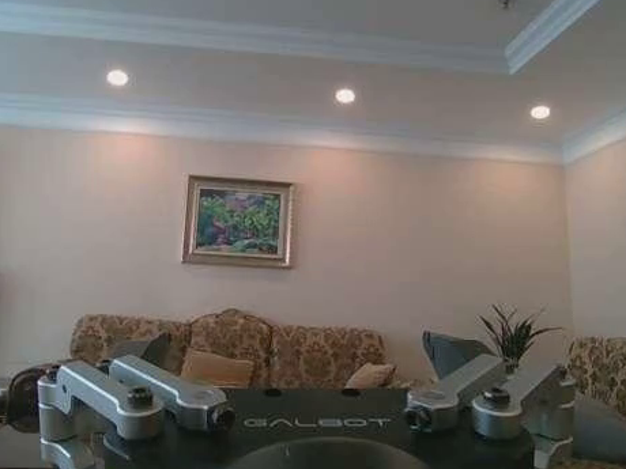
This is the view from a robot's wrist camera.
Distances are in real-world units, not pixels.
[request] distance the spot at pixel column 177, row 139 and the spot at pixel column 400, row 74
A rough figure will do.
[reply] roughly 1.8 m
[request] Roughly how far is the spot at pixel column 172, row 317 from the spot at pixel column 174, row 184 in the actual scene? A rough figure will do.
[reply] roughly 1.0 m
[request] How far is the spot at pixel column 23, row 272 located from the spot at pixel column 21, row 63? A rough figure will do.
[reply] roughly 1.5 m
[request] I'd like the distance from the camera to the spot at pixel column 21, row 63. A rough figure will do.
[reply] roughly 3.4 m
[request] How far from the camera would you say the spot at pixel column 400, row 74 is? A rough figure will do.
[reply] roughly 3.5 m
[request] how far away is the spot at pixel column 172, row 317 from the camera in this shot
A rough figure will do.
[reply] roughly 3.8 m
[request] I'd like the distance from the camera to the spot at pixel column 225, row 301. A rough figure will do.
[reply] roughly 3.9 m
